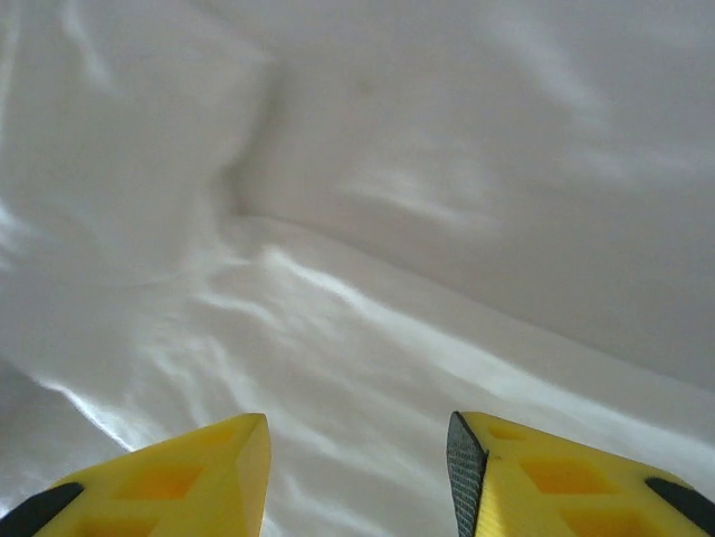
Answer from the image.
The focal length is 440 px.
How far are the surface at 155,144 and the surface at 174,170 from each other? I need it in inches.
Roughly 0.7 inches.
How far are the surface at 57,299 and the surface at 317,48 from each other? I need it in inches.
Roughly 7.8 inches.
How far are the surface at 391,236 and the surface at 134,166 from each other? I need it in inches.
Roughly 5.5 inches.
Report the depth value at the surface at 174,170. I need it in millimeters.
Roughly 204 millimeters.
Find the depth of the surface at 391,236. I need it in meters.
Roughly 0.157 meters.
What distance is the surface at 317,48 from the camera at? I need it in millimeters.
Roughly 170 millimeters.
